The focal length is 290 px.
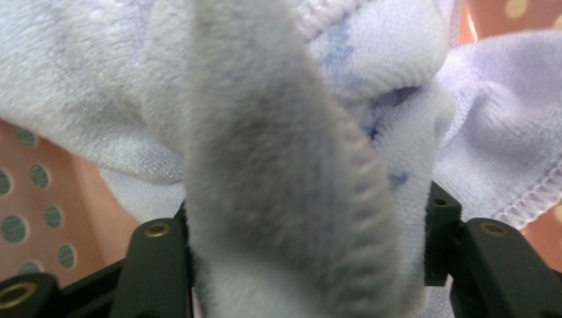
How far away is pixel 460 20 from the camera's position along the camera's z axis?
0.426ft

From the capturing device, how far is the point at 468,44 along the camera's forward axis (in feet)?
0.352

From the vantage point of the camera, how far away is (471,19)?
130 millimetres

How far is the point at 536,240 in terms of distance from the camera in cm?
12.6

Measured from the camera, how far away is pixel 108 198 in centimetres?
10.7

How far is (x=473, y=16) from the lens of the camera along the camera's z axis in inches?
5.13

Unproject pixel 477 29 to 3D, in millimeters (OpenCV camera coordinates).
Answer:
(91, -59, 130)

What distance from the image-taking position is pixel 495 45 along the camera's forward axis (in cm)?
10.0

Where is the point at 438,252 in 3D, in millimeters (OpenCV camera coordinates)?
(42, 25, 75)

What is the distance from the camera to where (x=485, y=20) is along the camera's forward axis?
0.427 ft

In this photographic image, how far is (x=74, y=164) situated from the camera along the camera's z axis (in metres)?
0.118
